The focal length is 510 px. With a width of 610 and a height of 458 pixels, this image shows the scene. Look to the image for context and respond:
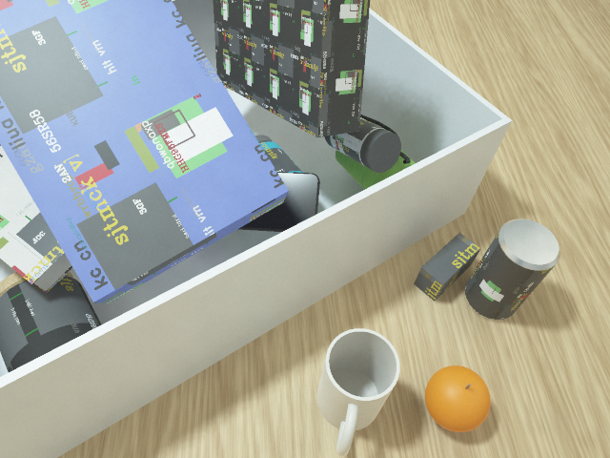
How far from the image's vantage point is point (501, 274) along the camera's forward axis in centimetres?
53.7

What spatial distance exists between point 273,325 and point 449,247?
0.233 meters

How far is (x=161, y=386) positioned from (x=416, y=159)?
1.489 feet

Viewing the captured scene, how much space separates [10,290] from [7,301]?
0.41 inches

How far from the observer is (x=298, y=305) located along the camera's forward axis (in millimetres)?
580

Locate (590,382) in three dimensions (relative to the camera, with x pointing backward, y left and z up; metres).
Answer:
(-0.566, -0.325, -0.174)

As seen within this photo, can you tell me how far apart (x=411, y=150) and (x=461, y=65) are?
28.6 centimetres

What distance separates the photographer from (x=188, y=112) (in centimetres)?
47.6

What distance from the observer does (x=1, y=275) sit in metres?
0.599

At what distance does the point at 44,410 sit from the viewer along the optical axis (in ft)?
1.366

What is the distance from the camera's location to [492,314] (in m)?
0.592

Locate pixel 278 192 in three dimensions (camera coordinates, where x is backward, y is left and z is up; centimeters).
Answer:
(-47.6, 2.4, 3.5)

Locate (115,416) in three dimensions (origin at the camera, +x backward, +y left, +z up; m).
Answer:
(-0.502, 0.185, -0.183)

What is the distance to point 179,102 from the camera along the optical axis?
47.6 centimetres

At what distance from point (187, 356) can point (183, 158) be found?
0.192 meters

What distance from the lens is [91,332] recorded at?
0.388 m

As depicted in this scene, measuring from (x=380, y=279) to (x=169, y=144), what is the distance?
306 mm

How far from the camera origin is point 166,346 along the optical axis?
1.514ft
